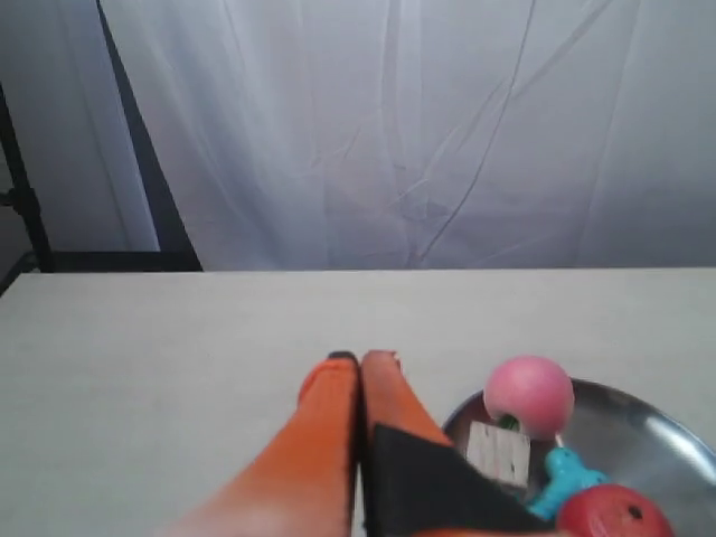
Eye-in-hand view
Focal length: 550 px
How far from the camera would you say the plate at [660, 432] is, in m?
0.515 meters from the camera.
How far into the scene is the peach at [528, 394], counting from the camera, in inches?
Somewhere near 19.1 inches.
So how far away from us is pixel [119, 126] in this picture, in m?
It's 0.950 meters away.
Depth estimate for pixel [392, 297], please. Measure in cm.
Around 69.6 centimeters.
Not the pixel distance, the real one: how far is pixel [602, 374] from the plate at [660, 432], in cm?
It's about 8.8 centimeters.
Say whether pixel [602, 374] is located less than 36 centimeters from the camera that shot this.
No
